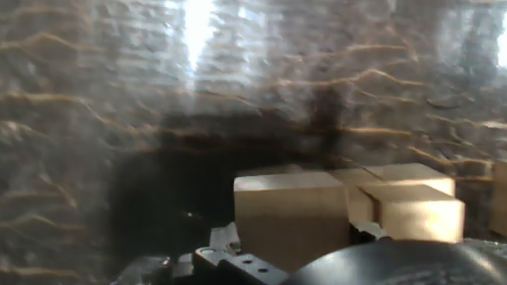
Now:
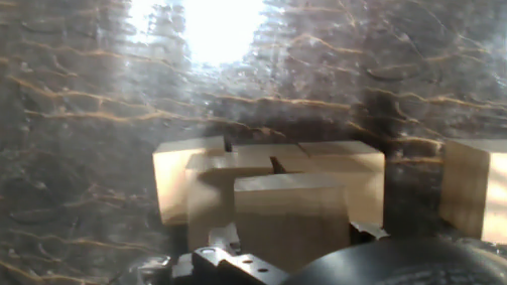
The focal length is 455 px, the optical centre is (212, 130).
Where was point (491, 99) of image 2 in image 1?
out of view
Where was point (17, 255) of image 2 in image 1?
[102, 282]
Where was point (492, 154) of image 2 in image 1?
out of view
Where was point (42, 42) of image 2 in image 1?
[126, 83]
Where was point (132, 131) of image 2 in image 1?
[210, 162]
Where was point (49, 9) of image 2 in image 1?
[133, 52]
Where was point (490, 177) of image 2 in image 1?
out of view
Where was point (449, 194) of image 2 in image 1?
[500, 210]
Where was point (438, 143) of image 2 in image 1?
[490, 163]
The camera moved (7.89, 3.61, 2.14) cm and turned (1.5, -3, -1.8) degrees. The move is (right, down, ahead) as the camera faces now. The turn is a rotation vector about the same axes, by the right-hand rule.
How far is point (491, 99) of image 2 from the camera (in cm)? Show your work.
Match in image 1: out of view, so can't triangulate
Depth by eye ≈ 34.3 cm
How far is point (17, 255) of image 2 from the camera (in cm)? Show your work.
Match in image 1: (102, 282)
Lens distortion: small
Without the rotation = (102, 282) rotated by (-1.5, 3, 1.8) degrees = (121, 290)
Parallax in x = 121 - 17 = 104 px
Pixels from centre = 121 - 212 = -91 px
Depth = (focal length * move right - pixels from centre * move ahead) / parallax = (455 * 7.89 - (-91) * 2.14) / 104 = (3589.95 - (-194.74)) / 104 = 3784.69 / 104 = 36.4 cm
